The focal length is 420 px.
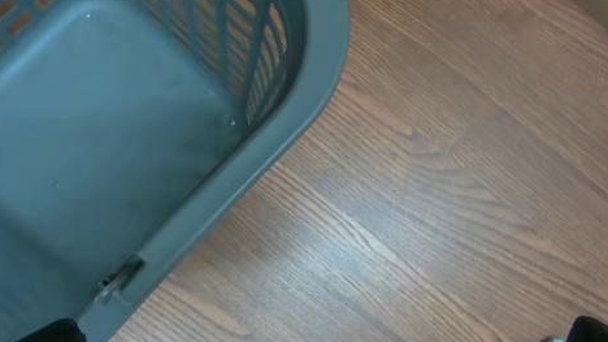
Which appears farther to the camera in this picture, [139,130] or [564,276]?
[564,276]

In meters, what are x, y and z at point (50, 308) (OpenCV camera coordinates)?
(-0.255, 0.139, 0.417)

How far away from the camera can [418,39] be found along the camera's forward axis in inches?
19.42

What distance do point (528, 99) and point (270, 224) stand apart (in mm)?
336

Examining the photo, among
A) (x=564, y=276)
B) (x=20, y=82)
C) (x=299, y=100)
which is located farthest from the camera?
(x=564, y=276)

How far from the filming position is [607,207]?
1.618ft

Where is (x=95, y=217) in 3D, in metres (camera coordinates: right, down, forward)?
(-0.214, 0.048, 0.432)

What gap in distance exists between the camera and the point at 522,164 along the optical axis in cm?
48.9

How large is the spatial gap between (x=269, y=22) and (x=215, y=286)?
0.968ft

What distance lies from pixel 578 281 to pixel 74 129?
0.586 m

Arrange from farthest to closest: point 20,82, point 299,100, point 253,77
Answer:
point 20,82
point 253,77
point 299,100

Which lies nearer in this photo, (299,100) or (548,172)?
(299,100)

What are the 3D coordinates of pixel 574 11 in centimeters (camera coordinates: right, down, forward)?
(33.1, -19.5, 51.7)

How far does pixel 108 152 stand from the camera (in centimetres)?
44.1

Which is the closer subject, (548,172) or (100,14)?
(100,14)

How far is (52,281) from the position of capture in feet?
1.379

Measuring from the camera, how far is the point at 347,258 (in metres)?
0.457

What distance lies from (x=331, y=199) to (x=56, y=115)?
0.300 meters

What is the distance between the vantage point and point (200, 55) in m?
0.423

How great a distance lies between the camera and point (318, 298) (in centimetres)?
44.9

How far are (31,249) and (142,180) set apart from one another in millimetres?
128

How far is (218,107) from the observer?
0.457 meters

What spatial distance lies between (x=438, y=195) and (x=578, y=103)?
21.1 cm
